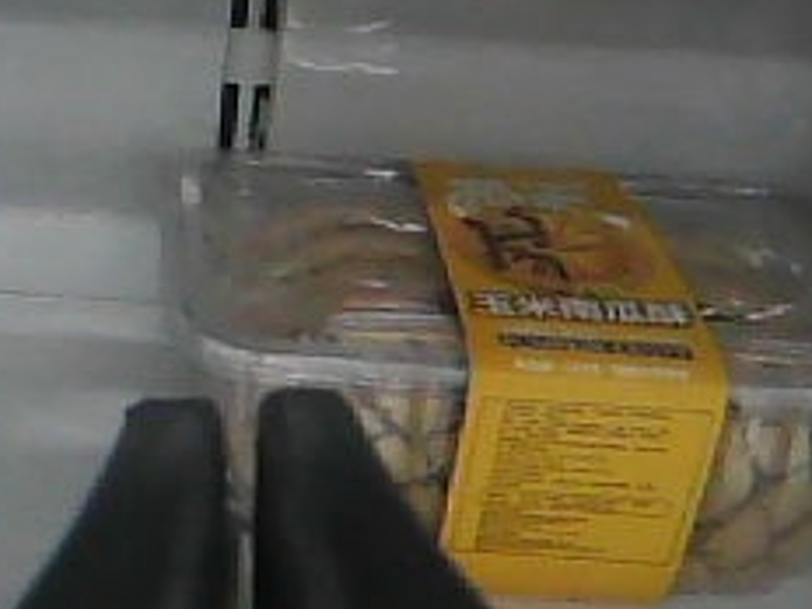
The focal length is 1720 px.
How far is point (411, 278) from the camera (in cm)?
53.3
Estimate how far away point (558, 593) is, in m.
0.526
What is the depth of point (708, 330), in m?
0.509
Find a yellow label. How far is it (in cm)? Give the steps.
Location: (600, 376)
Opposite edges: (469, 385), (724, 365)
Apparent size = √((724 − 469)² + (385 − 365)²) = 256 px
Physical size ≈ 7.4 cm
Depth = focal length × physical size / apparent size = 1720 × 7.4 / 256 = 49.7 cm
